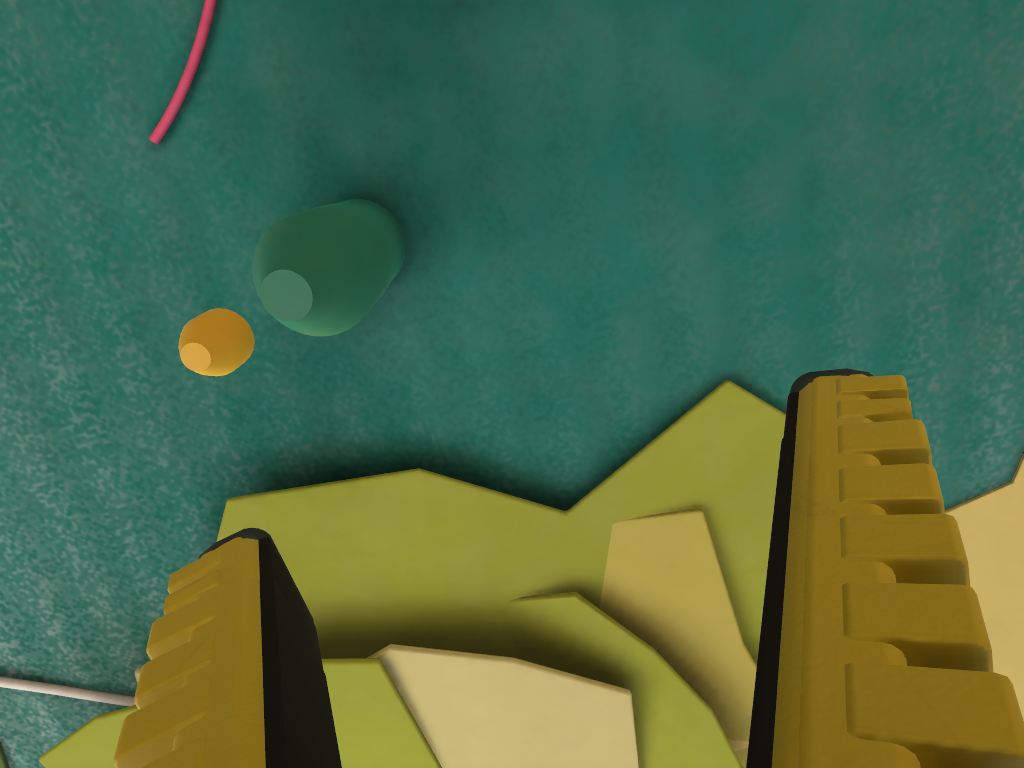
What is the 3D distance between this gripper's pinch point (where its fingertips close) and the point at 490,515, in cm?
35.7

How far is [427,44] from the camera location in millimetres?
396

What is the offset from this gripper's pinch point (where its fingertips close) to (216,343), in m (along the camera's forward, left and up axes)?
(0.081, 0.103, 0.040)

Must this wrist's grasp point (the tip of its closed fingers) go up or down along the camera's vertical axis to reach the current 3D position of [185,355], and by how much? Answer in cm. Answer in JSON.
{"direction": "up", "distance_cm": 3.6}

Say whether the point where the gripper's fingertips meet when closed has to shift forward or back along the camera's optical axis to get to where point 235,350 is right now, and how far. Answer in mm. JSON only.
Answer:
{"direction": "forward", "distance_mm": 87}

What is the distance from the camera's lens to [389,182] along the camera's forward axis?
0.42 m

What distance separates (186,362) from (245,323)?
0.083ft

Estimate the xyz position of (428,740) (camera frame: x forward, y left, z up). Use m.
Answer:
(0.538, 0.068, -0.291)

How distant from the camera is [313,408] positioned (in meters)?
0.48

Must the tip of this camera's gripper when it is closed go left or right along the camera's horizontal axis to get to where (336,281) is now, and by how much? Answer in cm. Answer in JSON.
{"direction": "left", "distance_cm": 8.9}

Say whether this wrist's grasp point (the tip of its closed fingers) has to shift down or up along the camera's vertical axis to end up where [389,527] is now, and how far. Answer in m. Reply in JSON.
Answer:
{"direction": "down", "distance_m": 0.079}

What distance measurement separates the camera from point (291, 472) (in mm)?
500

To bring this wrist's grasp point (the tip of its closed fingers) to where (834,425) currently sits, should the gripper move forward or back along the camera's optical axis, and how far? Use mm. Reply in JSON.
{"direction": "back", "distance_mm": 33}

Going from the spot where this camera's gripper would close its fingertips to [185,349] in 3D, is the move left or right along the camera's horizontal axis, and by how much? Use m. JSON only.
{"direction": "left", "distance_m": 0.112}

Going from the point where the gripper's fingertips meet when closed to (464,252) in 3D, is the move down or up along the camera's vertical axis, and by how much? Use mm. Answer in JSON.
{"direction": "up", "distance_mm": 115}

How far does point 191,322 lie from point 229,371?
0.02 m

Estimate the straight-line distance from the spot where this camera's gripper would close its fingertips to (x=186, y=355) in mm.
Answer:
141

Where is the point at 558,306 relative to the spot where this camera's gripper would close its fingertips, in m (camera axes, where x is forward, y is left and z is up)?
(0.314, -0.027, 0.080)

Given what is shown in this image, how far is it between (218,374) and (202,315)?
0.02 m

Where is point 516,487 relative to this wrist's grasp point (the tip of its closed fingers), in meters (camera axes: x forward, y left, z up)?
(0.364, 0.001, -0.052)
